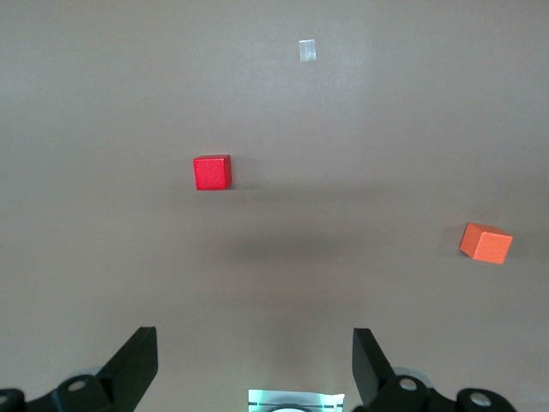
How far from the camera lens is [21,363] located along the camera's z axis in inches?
27.13

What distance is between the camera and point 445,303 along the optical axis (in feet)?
2.002

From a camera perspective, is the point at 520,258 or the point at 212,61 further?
the point at 520,258

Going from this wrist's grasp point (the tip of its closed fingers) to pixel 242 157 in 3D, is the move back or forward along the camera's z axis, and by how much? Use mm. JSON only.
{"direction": "forward", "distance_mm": 390}

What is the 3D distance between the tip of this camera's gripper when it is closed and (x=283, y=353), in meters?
0.538

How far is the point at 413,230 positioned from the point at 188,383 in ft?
1.777

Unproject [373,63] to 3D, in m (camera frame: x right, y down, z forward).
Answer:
(0.147, -0.223, 0.506)

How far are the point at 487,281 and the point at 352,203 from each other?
0.291m

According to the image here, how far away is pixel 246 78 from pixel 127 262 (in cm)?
39.2

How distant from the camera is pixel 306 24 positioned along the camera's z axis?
49.5 centimetres

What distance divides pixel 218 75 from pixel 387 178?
320 mm

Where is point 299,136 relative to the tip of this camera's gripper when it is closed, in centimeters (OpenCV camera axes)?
(4.7, -18.1, 37.7)

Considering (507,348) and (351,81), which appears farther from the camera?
(507,348)

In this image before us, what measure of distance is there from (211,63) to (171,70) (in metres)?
0.066

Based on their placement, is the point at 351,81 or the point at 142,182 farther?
the point at 142,182

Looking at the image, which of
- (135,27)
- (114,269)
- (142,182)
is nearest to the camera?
(135,27)

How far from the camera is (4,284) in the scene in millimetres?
639

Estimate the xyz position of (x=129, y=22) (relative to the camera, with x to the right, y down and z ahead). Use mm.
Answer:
(-227, -286, 504)

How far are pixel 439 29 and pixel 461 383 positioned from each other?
0.648 meters

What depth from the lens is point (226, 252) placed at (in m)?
0.602

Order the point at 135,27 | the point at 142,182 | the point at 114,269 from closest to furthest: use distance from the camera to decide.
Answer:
the point at 135,27
the point at 142,182
the point at 114,269

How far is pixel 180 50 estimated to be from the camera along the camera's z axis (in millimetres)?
512

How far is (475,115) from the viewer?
1.705 feet

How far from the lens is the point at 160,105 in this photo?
0.536 meters

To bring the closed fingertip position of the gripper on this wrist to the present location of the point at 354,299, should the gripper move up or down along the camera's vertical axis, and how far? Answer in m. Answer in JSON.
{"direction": "down", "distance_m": 0.103}

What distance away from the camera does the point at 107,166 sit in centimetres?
56.7

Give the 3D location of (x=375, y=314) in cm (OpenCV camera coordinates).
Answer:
(18.4, 19.7, 62.2)
